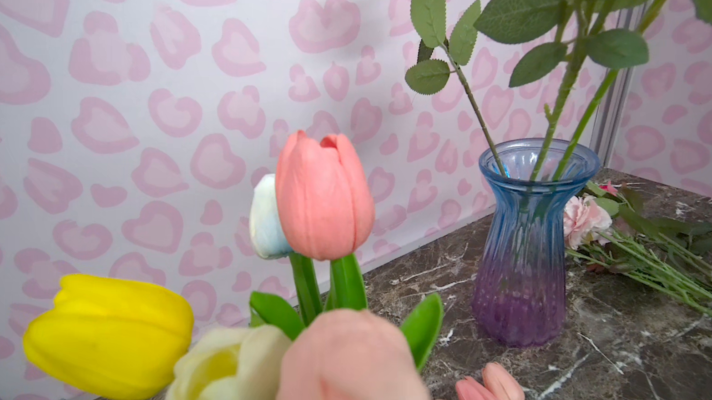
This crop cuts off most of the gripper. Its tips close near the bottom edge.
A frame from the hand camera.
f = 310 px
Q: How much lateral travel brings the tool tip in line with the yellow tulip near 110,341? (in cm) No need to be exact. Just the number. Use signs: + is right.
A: -7
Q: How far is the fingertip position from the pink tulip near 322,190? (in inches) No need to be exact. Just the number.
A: 2
